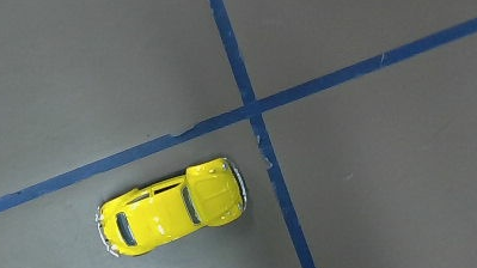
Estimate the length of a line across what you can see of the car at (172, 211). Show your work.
True size ~ 4.2 cm
Opposite edges: (161, 180), (181, 235)
Apparent size = sqrt((181 - 161)**2 + (235 - 180)**2) = 59 px
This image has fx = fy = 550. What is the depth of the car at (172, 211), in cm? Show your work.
Depth = focal length * true size / apparent size = 550 * 4.2 / 59 = 39.2 cm
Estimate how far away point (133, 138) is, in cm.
39.5
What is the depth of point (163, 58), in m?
0.385
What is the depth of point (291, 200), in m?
0.400
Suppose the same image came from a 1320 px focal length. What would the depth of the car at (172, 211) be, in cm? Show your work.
Depth = focal length * true size / apparent size = 1320 * 4.2 / 59 = 94.0 cm
